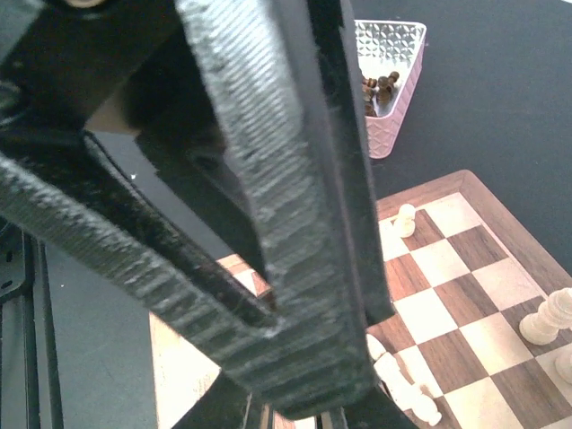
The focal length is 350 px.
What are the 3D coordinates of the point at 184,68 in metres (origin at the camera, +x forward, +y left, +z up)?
(0.084, 0.025, 0.035)

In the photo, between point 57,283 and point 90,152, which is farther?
point 57,283

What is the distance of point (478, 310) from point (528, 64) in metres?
0.328

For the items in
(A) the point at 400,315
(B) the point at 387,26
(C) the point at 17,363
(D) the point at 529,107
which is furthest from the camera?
(B) the point at 387,26

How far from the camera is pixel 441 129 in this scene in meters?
0.364

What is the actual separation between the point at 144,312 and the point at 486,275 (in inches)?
10.45

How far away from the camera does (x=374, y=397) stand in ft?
0.183

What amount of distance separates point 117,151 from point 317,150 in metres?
0.453

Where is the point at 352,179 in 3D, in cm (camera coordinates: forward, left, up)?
(7.0, -1.3, 0.7)

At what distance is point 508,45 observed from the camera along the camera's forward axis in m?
0.429

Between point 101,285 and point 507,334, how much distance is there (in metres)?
0.324

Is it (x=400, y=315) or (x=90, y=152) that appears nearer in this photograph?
(x=90, y=152)

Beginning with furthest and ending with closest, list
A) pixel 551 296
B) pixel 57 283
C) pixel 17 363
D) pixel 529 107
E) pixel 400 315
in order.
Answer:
pixel 529 107 > pixel 57 283 > pixel 17 363 > pixel 400 315 > pixel 551 296

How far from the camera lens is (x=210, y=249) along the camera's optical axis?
321 mm

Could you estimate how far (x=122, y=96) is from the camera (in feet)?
0.270

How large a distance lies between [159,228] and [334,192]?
0.029m

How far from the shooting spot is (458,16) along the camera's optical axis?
1.598 ft

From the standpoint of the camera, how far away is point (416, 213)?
281 mm

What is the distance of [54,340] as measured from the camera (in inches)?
11.69

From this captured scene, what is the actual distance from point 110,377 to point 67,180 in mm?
271

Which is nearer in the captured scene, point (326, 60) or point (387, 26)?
point (326, 60)

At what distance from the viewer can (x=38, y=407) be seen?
0.868ft

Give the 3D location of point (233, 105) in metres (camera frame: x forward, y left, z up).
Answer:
(0.041, 0.006, 0.013)
